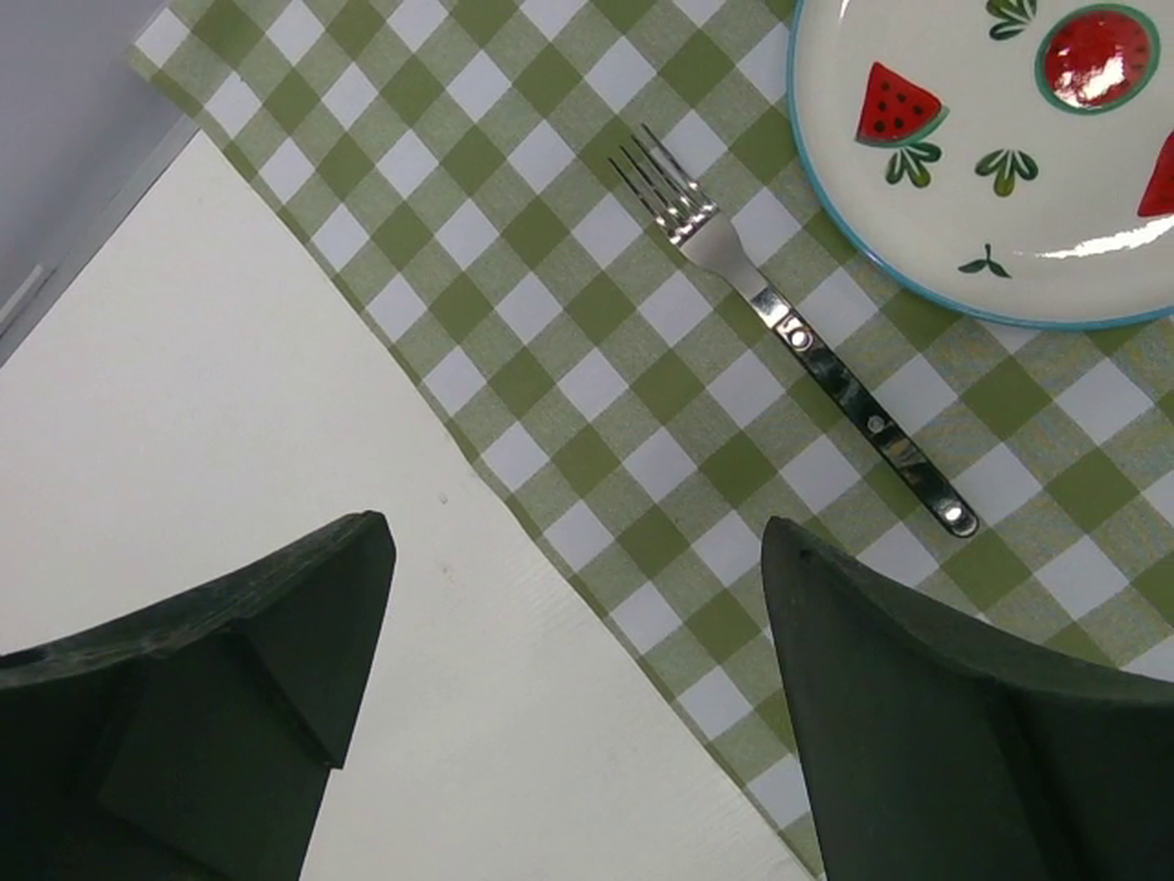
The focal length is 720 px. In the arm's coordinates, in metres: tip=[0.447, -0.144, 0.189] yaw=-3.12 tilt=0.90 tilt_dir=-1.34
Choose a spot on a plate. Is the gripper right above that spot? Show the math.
Plate: pixel (984, 138)
Where the gripper would land: (689, 480)
Offset right in the image ≈ 0.115 m
Offset up in the image ≈ 0.137 m
Image right, in the arm's axes = (cos(yaw), sin(yaw)) = (cos(-3.12), sin(-3.12)) = (-1.000, -0.022)
Image up, in the arm's axes = (-sin(yaw), cos(yaw)) = (0.022, -1.000)
Move = offset right × image right + offset up × image up = 0.115 × (-1.000, -0.022) + 0.137 × (0.022, -1.000) = (-0.112, -0.140) m
Goal = tip + move = (0.447, -0.144) + (-0.112, -0.140) = (0.335, -0.284) m
Distance to move = √((-0.112)² + (-0.140)²) = 0.179 m
Lined up (within 0.02 m)? 0.179 ≥ 0.02, so no
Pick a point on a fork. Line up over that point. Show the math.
Fork: pixel (686, 215)
Where the gripper would land: (689, 480)
Offset right in the image ≈ -0.001 m
Offset up in the image ≈ 0.116 m
Image right, in the arm's axes = (cos(yaw), sin(yaw)) = (cos(-3.12), sin(-3.12)) = (-1.000, -0.022)
Image up, in the arm's axes = (-sin(yaw), cos(yaw)) = (0.022, -1.000)
Move = offset right × image right + offset up × image up = -0.001 × (-1.000, -0.022) + 0.116 × (0.022, -1.000) = (0.004, -0.116) m
Goal = tip + move = (0.447, -0.144) + (0.004, -0.116) = (0.451, -0.260) m
Distance to move = √(0.004² + (-0.116)²) = 0.116 m
Lined up before moving (within 0.02 m)? 0.116 ≥ 0.02, so no
